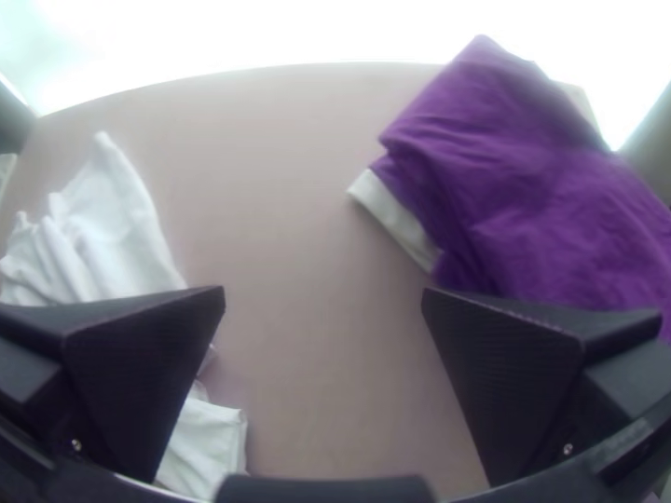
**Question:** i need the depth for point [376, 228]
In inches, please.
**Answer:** 12 inches

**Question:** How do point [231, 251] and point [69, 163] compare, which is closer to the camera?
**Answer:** point [231, 251]

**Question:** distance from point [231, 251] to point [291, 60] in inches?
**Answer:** 12 inches

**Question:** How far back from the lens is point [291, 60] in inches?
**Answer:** 16 inches

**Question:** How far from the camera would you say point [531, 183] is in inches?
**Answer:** 7 inches

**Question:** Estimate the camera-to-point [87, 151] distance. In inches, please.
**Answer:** 17 inches

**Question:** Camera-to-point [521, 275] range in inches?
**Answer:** 7 inches

